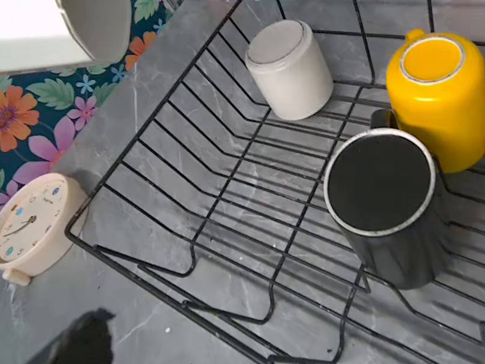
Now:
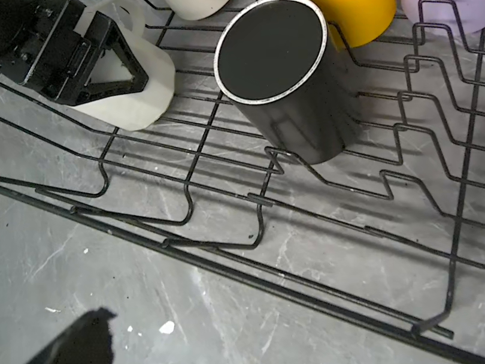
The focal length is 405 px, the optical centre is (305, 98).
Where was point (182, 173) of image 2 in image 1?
[267, 269]
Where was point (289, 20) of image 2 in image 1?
[396, 154]
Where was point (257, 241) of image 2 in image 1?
[336, 358]
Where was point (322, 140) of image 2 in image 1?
[412, 268]
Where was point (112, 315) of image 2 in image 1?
out of view
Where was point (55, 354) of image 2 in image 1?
on the gripper
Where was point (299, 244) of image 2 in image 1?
out of view
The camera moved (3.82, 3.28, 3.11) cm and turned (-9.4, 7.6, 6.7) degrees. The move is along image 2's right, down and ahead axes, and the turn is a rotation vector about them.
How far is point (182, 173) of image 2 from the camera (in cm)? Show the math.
Same point in image 1: (267, 269)
Lens distortion: small, but non-square pixels can throw off triangulation
Depth: about 38.7 cm
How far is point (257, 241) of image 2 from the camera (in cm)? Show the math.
Same point in image 1: (336, 358)
Lens distortion: small, but non-square pixels can throw off triangulation
Depth: about 33.0 cm
